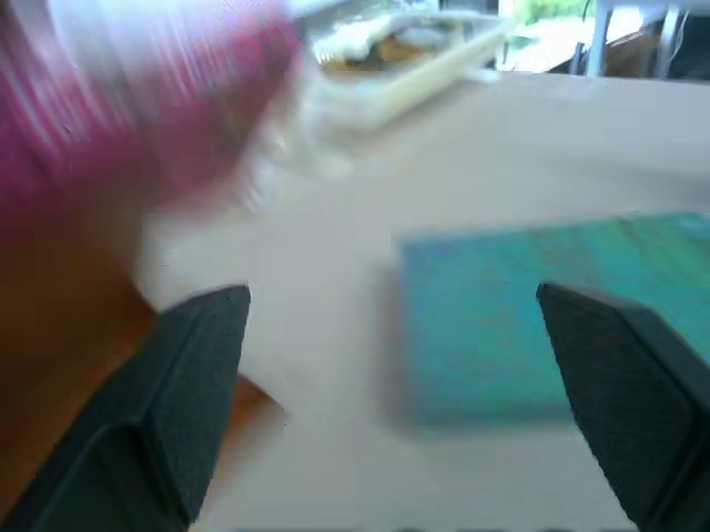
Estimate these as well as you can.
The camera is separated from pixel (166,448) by 6 cm.
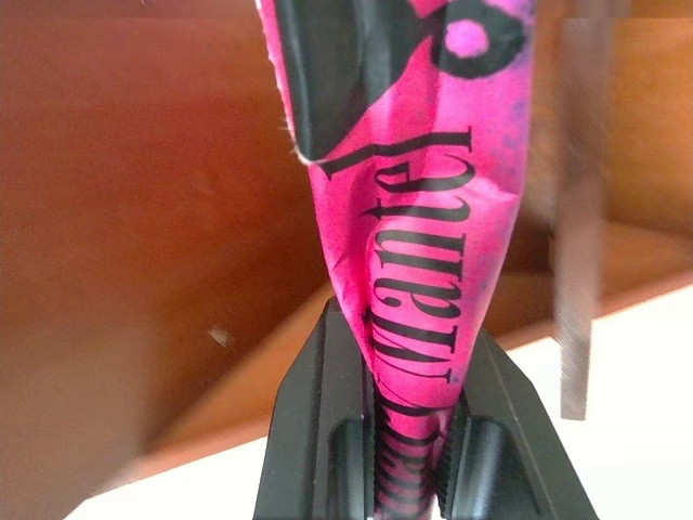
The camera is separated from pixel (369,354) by 6 cm.
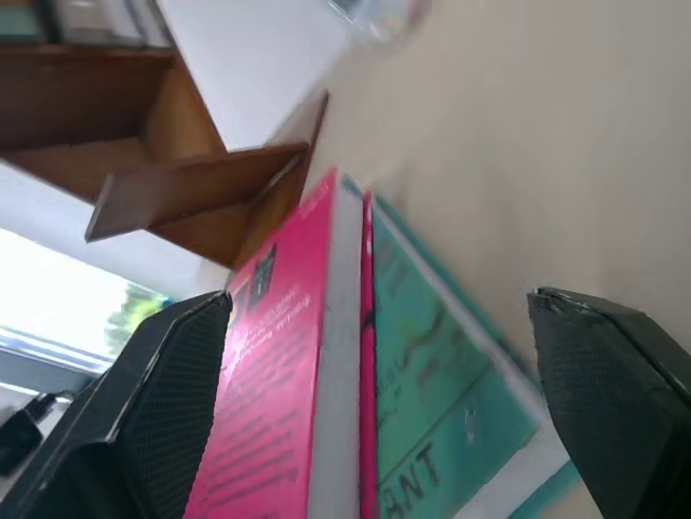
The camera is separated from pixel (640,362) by 6 cm.
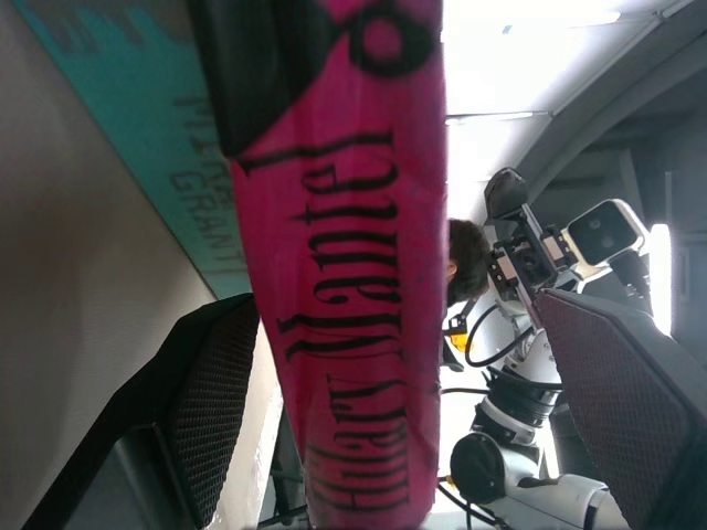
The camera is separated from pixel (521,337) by 35 cm.
